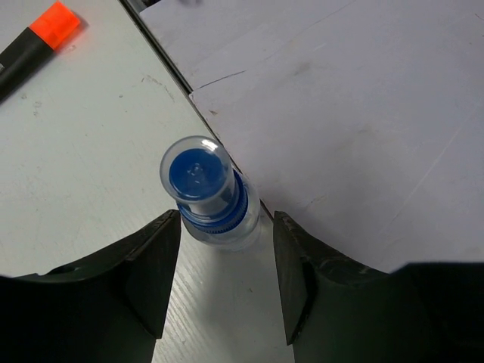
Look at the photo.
The side offset from the fingertips to the highlighter at (x=38, y=43) works out to 15.1 centimeters left.
Distance from the claw tips to the bottle at (x=217, y=200) is estimated at 6.3 centimeters.
